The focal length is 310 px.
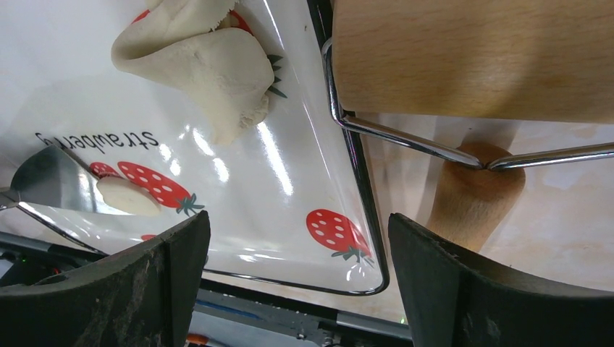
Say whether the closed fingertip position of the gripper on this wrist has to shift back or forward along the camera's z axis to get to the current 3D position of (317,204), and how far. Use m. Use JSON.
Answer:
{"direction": "forward", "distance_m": 0.041}

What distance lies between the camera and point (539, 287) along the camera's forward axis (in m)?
0.066

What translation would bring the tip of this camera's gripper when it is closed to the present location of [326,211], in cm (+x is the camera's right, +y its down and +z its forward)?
(1.6, 0.2, 4.5)

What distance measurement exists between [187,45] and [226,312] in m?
0.453

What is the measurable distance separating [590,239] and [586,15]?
0.487 ft

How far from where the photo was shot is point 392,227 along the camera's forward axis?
0.468 ft

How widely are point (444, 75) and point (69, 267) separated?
25.17 inches

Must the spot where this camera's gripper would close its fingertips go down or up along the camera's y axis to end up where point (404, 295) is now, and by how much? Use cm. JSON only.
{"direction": "down", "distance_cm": 2.8}

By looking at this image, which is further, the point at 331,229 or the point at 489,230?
the point at 331,229

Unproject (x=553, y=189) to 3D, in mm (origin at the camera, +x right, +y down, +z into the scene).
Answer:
(109, 6, 137)

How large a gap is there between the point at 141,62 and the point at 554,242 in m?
0.210

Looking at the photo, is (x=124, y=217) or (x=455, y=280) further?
(x=124, y=217)

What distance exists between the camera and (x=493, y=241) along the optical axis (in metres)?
0.177

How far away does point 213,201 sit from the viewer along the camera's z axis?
222 millimetres

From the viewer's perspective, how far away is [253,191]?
198 mm

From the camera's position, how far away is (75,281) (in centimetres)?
7.1

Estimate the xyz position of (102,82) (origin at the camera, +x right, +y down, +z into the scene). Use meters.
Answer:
(-0.104, -0.048, 0.157)

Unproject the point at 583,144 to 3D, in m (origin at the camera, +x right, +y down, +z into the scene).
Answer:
(0.105, -0.012, 0.117)

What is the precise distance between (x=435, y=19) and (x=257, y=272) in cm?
26.5

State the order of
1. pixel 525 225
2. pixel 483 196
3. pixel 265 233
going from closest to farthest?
pixel 483 196
pixel 525 225
pixel 265 233

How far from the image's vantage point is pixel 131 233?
1.045 ft

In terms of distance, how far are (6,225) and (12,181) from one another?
0.287m

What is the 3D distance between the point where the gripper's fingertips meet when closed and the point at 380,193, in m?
0.050

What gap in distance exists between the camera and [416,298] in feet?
0.365

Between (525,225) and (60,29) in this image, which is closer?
(60,29)

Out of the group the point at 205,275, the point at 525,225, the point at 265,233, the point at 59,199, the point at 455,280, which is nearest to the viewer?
the point at 455,280

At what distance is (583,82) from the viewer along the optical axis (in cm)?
6.3
